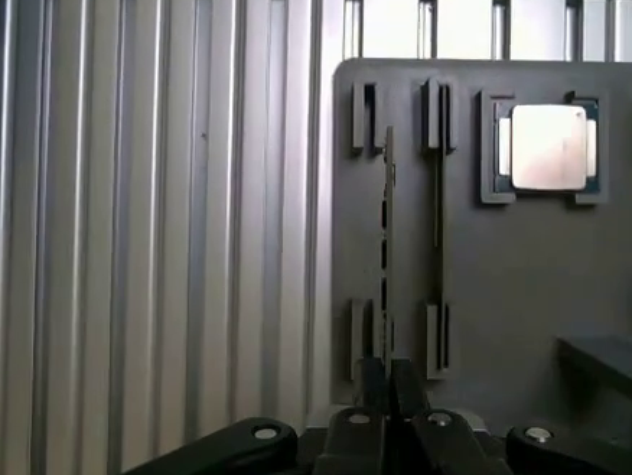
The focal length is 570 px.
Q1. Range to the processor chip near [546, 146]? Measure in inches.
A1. 11

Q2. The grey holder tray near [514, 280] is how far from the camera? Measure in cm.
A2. 29

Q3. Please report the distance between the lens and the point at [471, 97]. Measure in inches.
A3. 11

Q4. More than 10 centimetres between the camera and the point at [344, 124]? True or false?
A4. true

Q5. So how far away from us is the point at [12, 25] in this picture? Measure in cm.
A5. 30

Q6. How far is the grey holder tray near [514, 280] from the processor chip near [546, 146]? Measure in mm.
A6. 69

